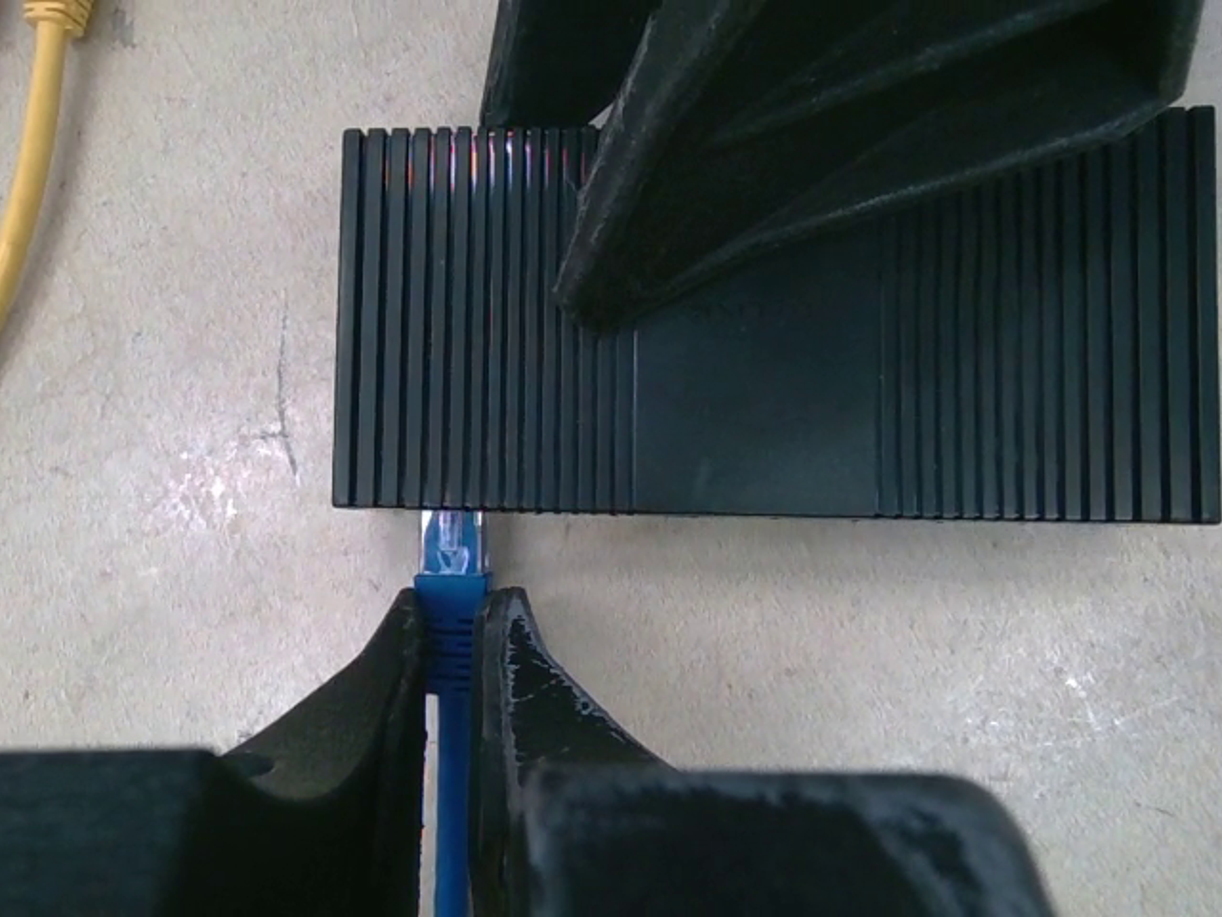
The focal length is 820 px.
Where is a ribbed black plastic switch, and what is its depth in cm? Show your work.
Location: (948, 363)
Edge pixels: (340, 315), (1215, 315)
Span in the image = 1215 - 340 = 875 px
Real span: about 13.5 cm
Depth = focal length * real span / span in the image = 820 * 13.5 / 875 = 12.7 cm
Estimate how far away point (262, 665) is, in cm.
16.3
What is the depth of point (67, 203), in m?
0.181
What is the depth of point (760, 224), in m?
0.117
